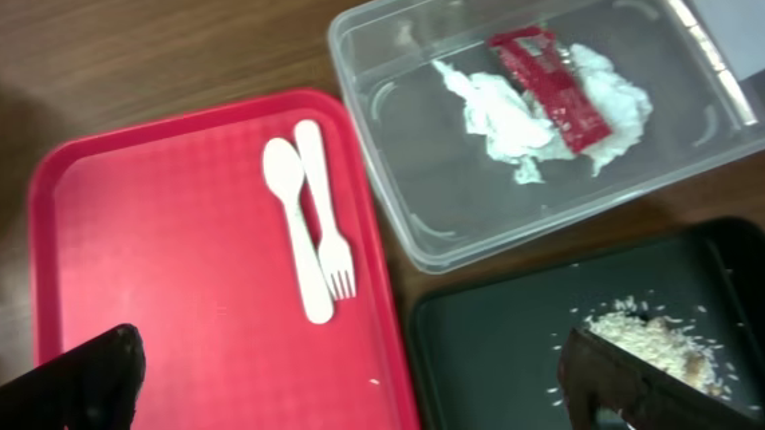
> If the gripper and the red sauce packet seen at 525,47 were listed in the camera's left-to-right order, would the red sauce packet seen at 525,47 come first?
No
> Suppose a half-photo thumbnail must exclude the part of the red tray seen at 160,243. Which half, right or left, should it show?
Right
